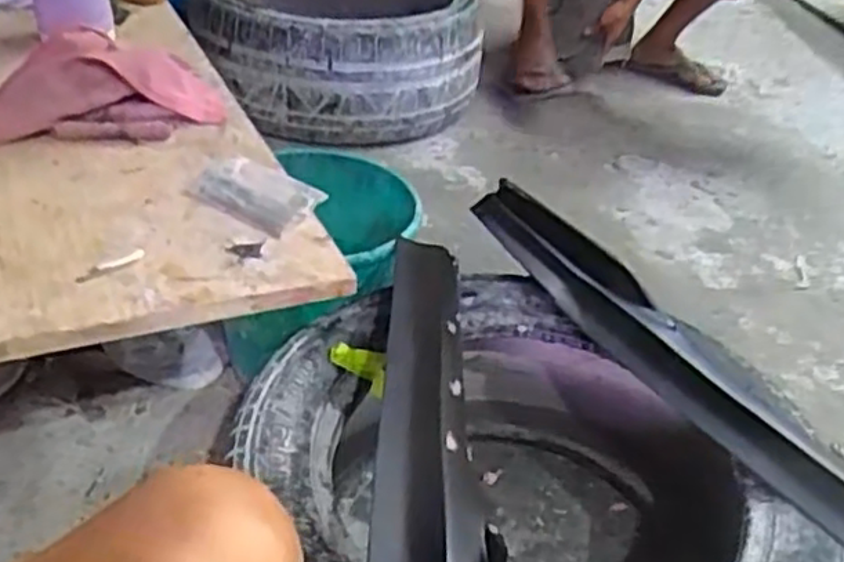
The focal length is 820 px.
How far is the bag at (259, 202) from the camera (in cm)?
77.3
